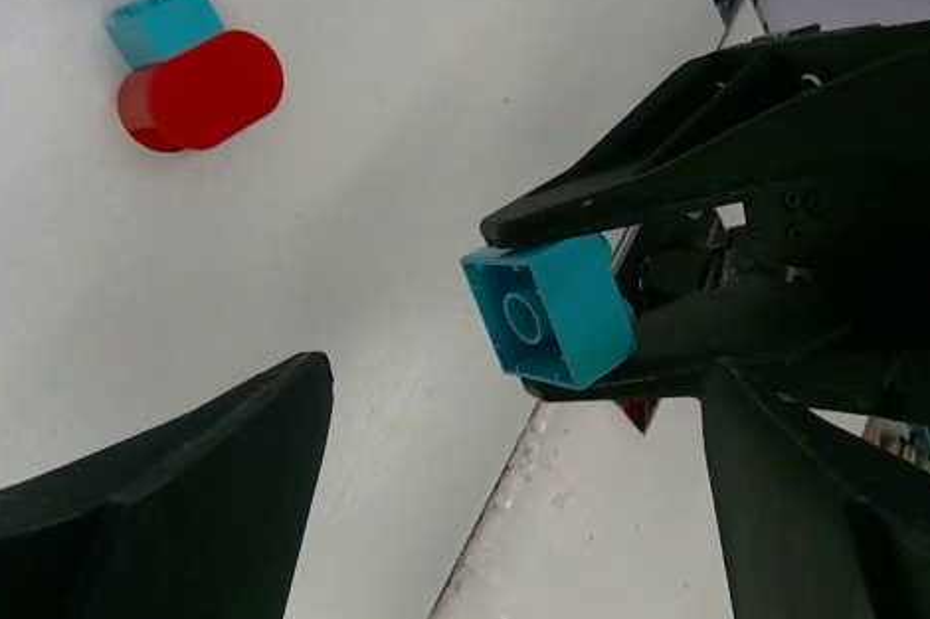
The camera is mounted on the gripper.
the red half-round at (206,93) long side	0.068 m
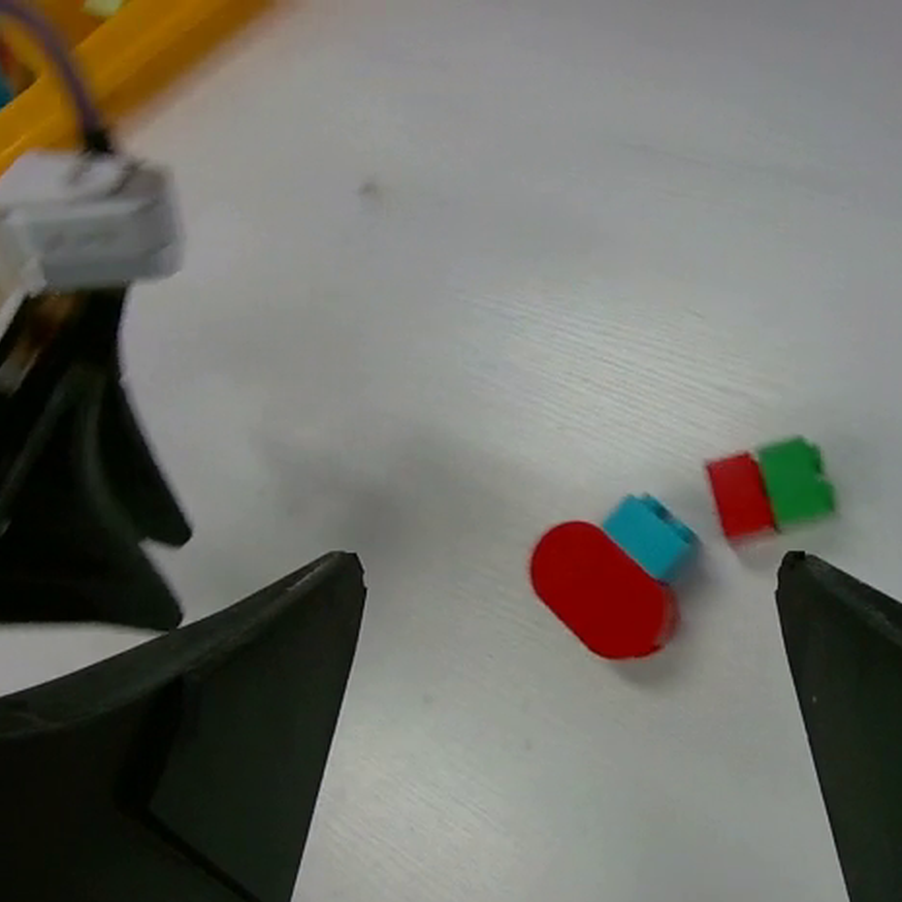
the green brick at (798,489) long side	0.033 m
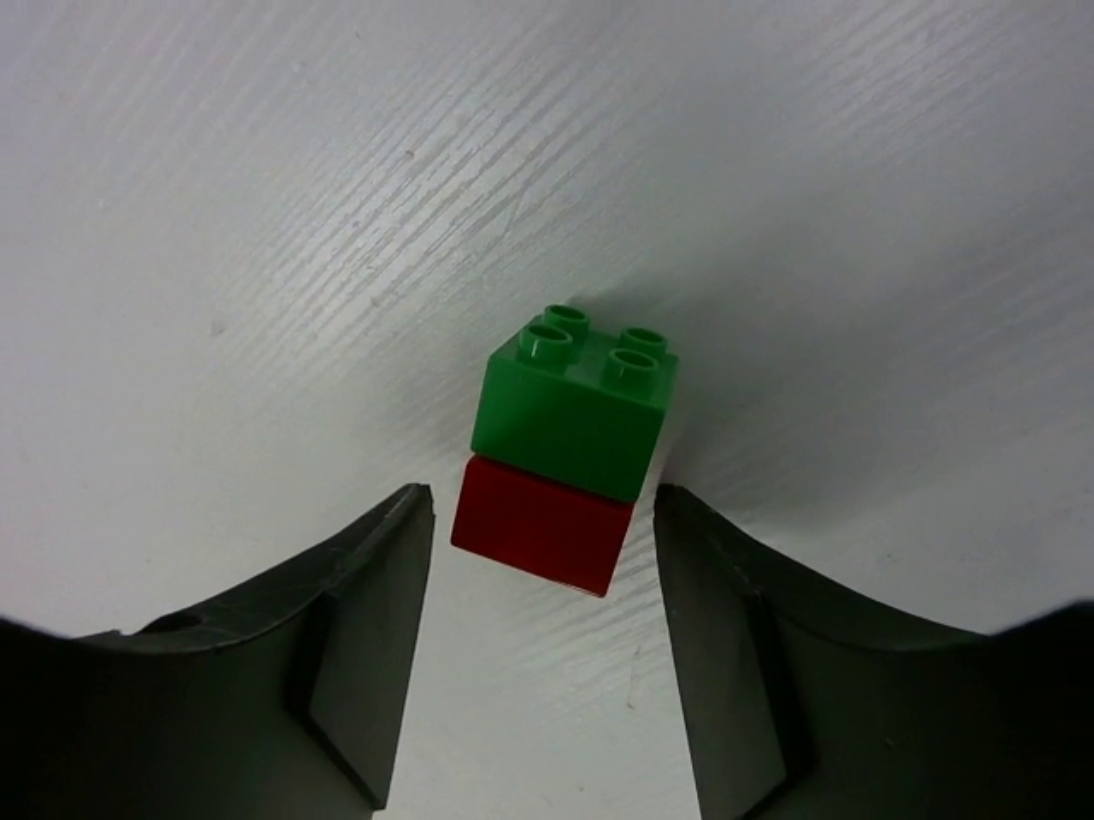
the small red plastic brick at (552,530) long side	0.030 m
